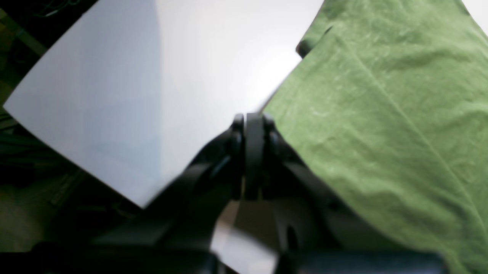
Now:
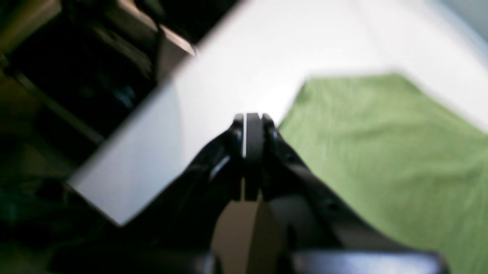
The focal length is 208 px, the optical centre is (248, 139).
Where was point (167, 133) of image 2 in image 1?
[144, 42]
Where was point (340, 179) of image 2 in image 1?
[374, 118]
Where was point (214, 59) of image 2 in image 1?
out of view
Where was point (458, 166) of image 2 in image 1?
out of view
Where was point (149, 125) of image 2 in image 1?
[117, 29]
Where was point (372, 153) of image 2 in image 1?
[418, 87]
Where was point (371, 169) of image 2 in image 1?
[415, 108]
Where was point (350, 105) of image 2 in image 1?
[399, 20]
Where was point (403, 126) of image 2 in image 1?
[461, 55]
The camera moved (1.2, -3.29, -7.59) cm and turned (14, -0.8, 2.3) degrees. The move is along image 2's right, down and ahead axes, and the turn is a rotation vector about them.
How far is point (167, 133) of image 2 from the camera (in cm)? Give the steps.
Same point in image 1: (144, 42)
Lens distortion: small
Corrected for the turn = (144, 42) rotated by (-14, 0.8, -2.3) degrees = (153, 103)
Shift in y = 103 − 133 = -30 px
Pixels from centre = 103 − 139 = -36 px
Depth = (focal length × move down − pixels from centre × move ahead) / shift = (208 × (-3.29) − (-36) × (-7.59)) / (-30) = (-684.32 − 273.24) / (-30) = -957.56 / (-30) = 31.9 cm
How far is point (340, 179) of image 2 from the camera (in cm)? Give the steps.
Same point in image 1: (374, 118)
Lens distortion: small
Corrected for the turn = (374, 118) rotated by (-14, 0.8, -2.3) degrees = (378, 164)
Shift in x = 378 − 340 = 38 px
Pixels from centre = 378 − 248 = 130 px
Depth = (focal length × move right − pixels from centre × move ahead) / shift = (208 × 1.2 − 130 × (-7.59)) / 38 = (249.6 − (-986.7)) / 38 = 1236.3 / 38 = 32.5 cm
